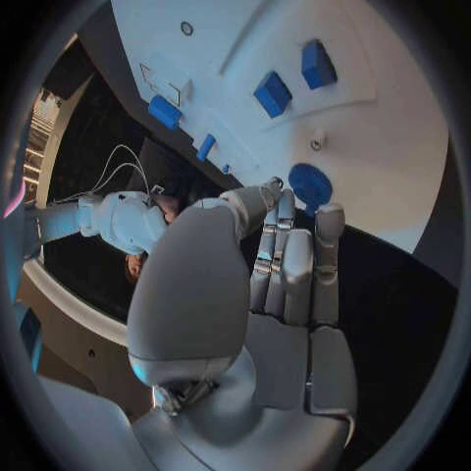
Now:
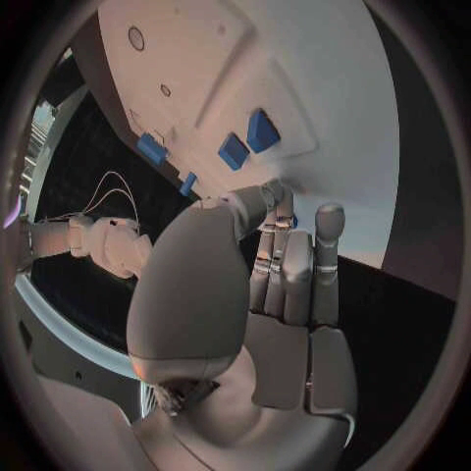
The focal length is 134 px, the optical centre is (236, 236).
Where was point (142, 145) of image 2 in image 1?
[153, 109]
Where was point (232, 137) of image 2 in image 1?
[272, 77]
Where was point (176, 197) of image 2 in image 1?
[188, 171]
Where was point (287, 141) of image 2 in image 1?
[342, 85]
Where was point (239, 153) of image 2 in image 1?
[282, 96]
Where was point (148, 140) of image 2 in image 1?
[160, 103]
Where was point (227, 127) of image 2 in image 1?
[266, 65]
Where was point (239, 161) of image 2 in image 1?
[282, 104]
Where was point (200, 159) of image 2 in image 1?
[222, 116]
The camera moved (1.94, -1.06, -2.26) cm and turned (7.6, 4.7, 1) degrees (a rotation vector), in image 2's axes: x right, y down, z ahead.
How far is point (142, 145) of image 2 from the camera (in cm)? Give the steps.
Same point in image 1: (153, 109)
Lens distortion: too large to triangulate
Estimated depth: about 19.2 cm
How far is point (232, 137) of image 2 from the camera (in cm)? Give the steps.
Same point in image 1: (272, 77)
Lens distortion: too large to triangulate
Estimated depth: about 9.5 cm
